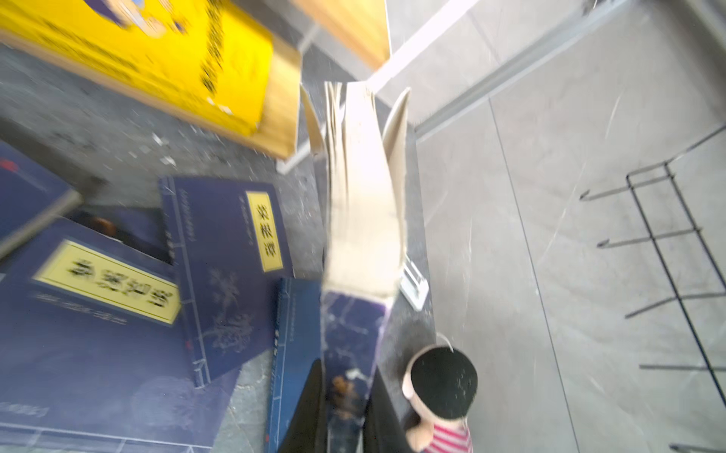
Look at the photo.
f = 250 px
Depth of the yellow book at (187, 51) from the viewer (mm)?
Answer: 266 mm
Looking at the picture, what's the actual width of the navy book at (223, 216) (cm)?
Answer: 12.3 cm
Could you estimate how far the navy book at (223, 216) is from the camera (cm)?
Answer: 27.7 cm
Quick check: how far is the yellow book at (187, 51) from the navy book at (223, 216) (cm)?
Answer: 16.5 cm
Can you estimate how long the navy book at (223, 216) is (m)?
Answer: 0.183 m
